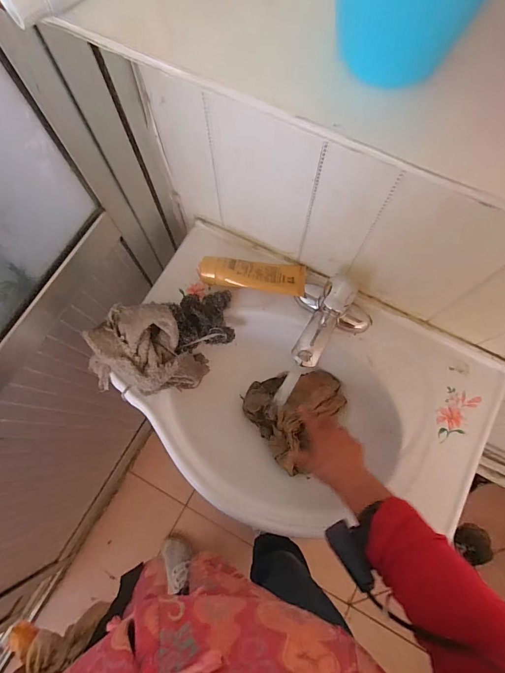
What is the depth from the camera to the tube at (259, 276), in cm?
62.1
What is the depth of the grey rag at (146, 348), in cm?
59.8
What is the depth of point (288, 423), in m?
0.600
